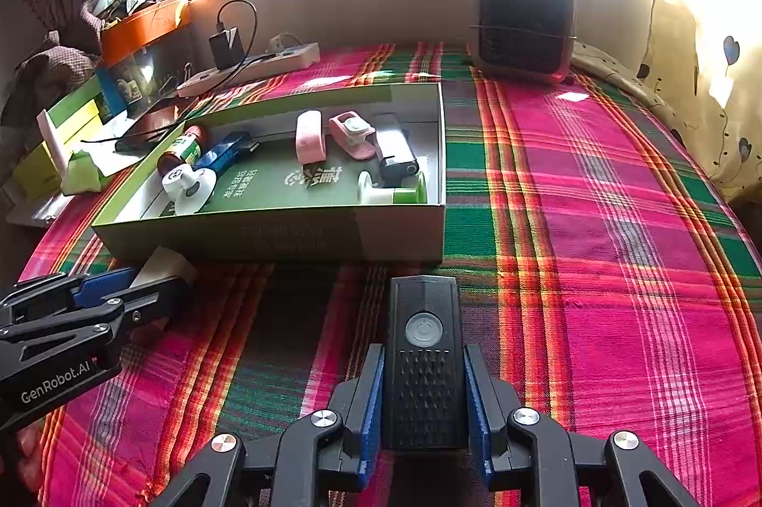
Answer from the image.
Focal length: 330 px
> To grasp the round power button, what opening width is needed (millimetres)? Return JSON.
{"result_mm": 13}
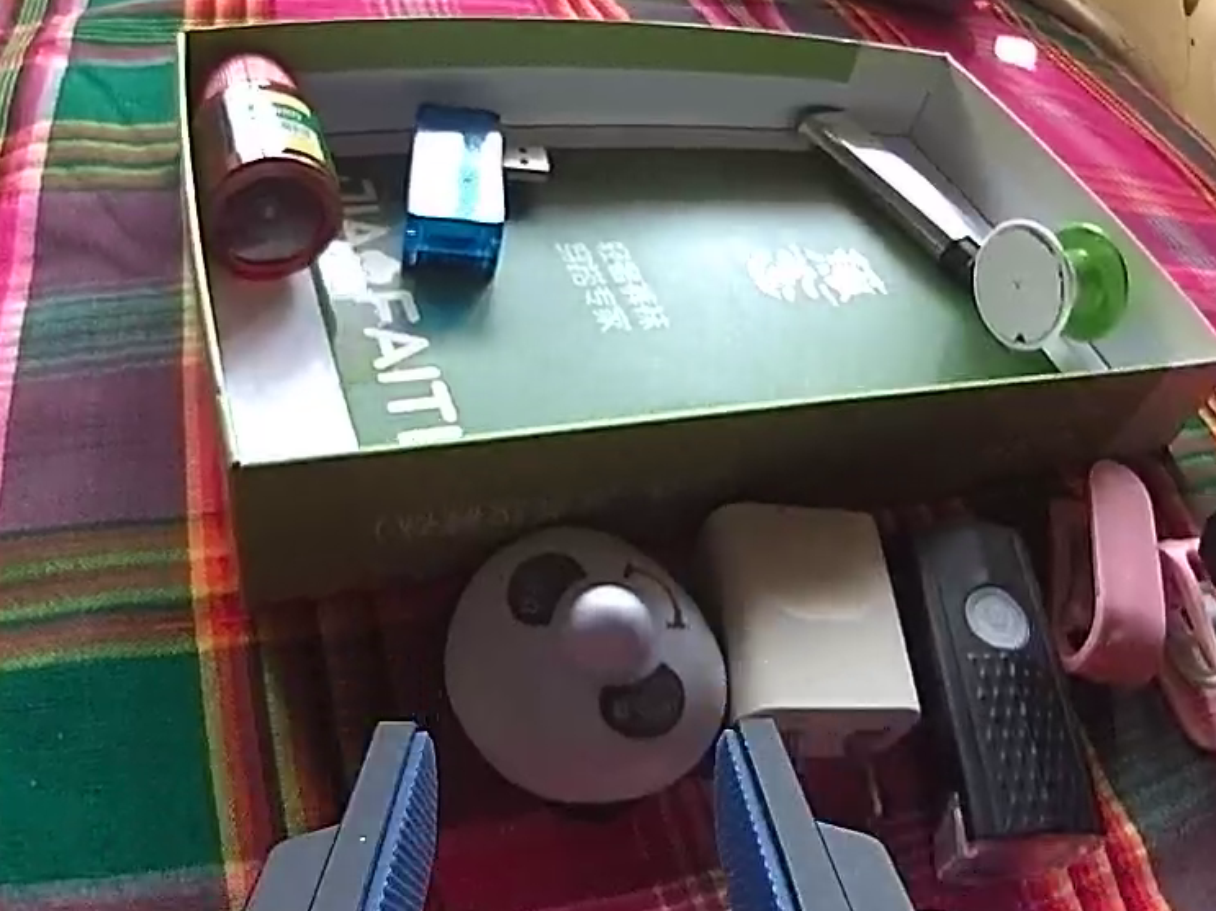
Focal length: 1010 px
> To grasp the round white gadget, what opening width is needed (millimetres)? Return JSON.
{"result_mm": 40}
